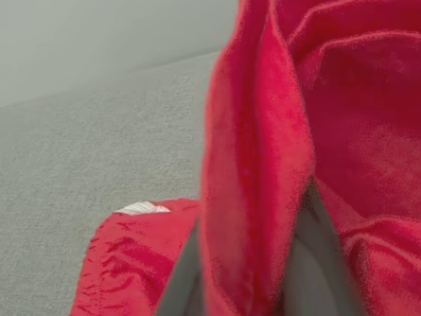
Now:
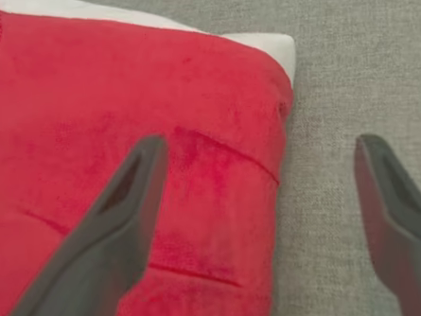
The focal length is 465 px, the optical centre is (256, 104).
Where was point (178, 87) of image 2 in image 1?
hidden
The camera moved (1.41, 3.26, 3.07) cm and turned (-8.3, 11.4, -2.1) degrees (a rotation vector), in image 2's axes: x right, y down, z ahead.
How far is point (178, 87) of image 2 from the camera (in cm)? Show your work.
Same point in image 1: hidden, so can't triangulate
Depth by eye ≈ 15.8 cm
